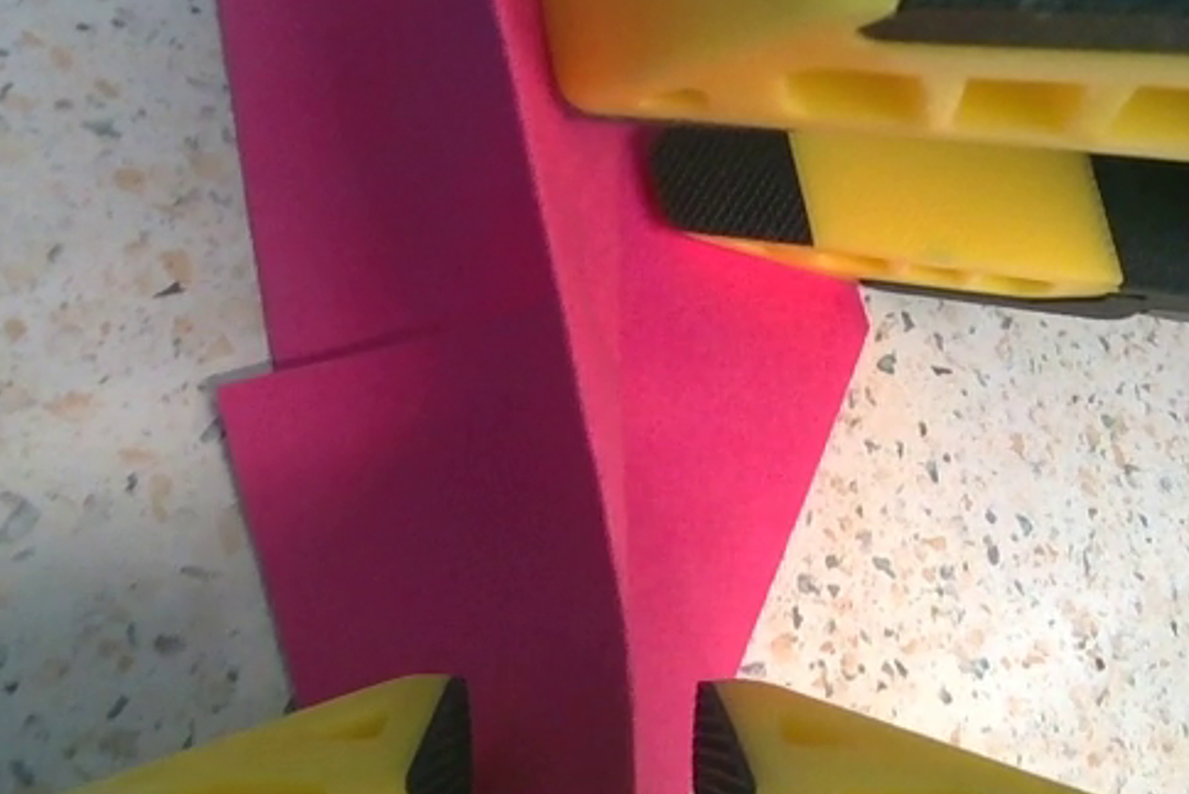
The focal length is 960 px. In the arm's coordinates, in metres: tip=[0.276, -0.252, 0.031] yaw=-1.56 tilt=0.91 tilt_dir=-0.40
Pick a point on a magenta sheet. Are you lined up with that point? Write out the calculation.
Magenta sheet: at (519, 350)
Spot straight below the gripper: (528, 722)
Offset right in the image ≈ -0.004 m
Offset up in the image ≈ 0.041 m
Image right, in the arm's axes = (cos(yaw), sin(yaw)) = (cos(-1.56), sin(-1.56)) = (0.011, -1.000)
Image up, in the arm's axes = (-sin(yaw), cos(yaw)) = (1.000, 0.011)
Move = offset right × image right + offset up × image up = -0.004 × (0.011, -1.000) + 0.041 × (1.000, 0.011) = (0.041, 0.004) m
New position = tip + move = (0.276, -0.252) + (0.041, 0.004) = (0.317, -0.248) m
Length of the move = √(0.041² + 0.004²) = 0.041 m
Lined up (within 0.02 m)? 0.041 ≥ 0.02, so no
